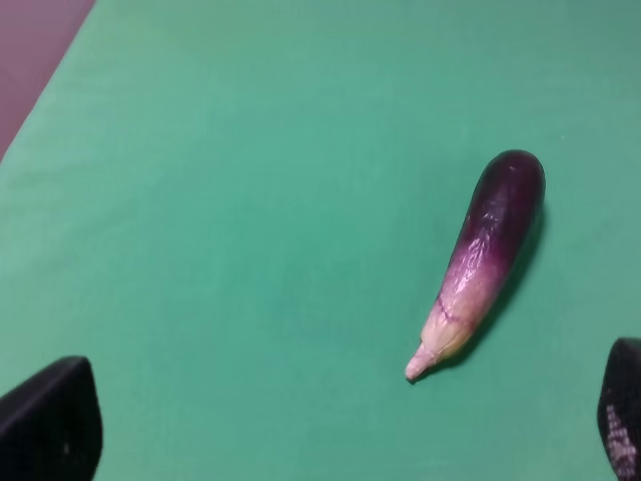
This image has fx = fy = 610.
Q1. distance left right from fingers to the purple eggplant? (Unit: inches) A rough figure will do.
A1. right by 4

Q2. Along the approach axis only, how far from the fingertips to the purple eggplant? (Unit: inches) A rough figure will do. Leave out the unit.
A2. 9

